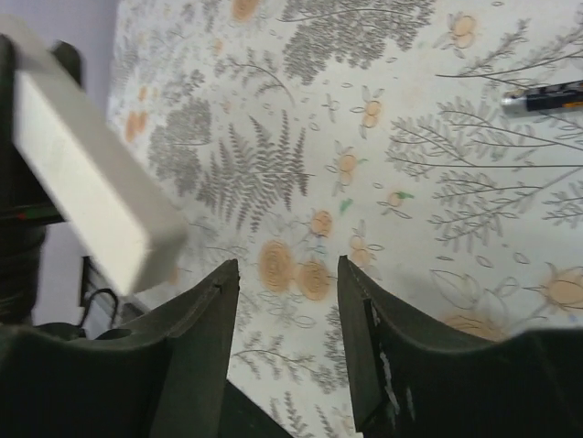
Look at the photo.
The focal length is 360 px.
Comparing the spot at pixel (67, 279) and the spot at pixel (329, 388), the smaller distance from the camera belongs to the spot at pixel (329, 388).
In camera coordinates, the spot at pixel (427, 31) has a depth of 19.4 cm.
The distance separating the spot at pixel (361, 274) and the spot at pixel (427, 31) is roughly 14.7 cm.
From where the picture was taken, the spot at pixel (383, 396) is about 7.6 cm away.
Of the spot at pixel (566, 161) and the spot at pixel (361, 274), nearest the camera position is the spot at pixel (361, 274).
